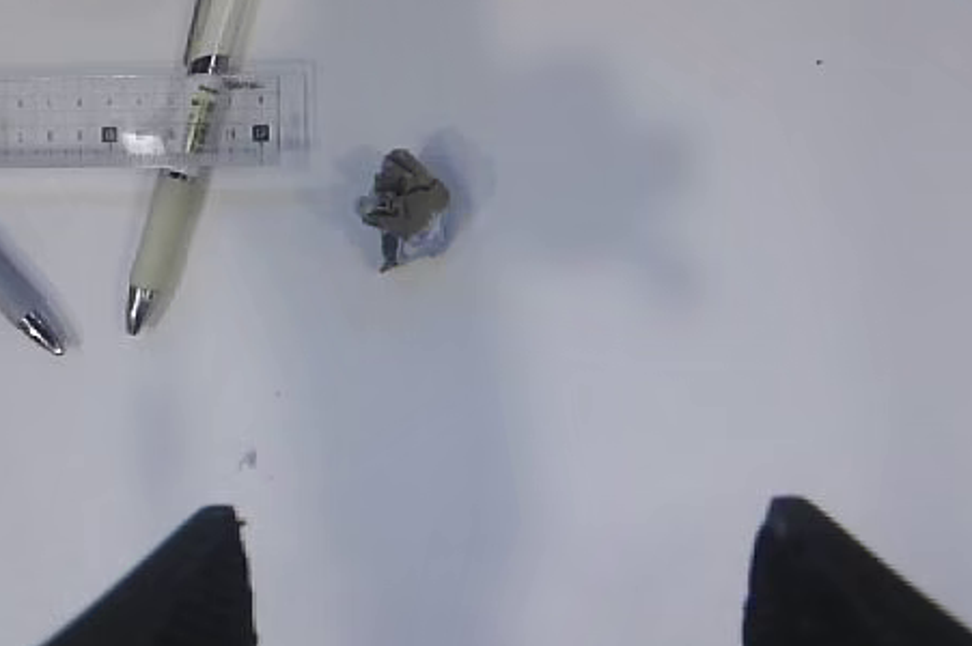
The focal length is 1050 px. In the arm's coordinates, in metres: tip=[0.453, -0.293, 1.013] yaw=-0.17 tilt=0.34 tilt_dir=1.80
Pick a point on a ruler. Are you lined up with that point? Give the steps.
Ruler: at (126, 119)
Spot straight below the gripper: (572, 314)
Error right in the picture ≈ -0.143 m
Error up in the picture ≈ 0.062 m
Picture right, in the arm's axes = (cos(yaw), sin(yaw)) = (cos(-0.17), sin(-0.17)) = (0.986, -0.169)
Picture up, in the arm's axes = (-sin(yaw), cos(yaw)) = (0.169, 0.986)
Move = error right × picture right + error up × picture up = -0.143 × (0.986, -0.169) + 0.062 × (0.169, 0.986) = (-0.131, 0.085) m
Target = tip + move = (0.453, -0.293) + (-0.131, 0.085) = (0.322, -0.208) m
Distance to move = √((-0.131)² + 0.085²) = 0.156 m
Lined up (within 0.02 m)? 0.156 ≥ 0.02, so no
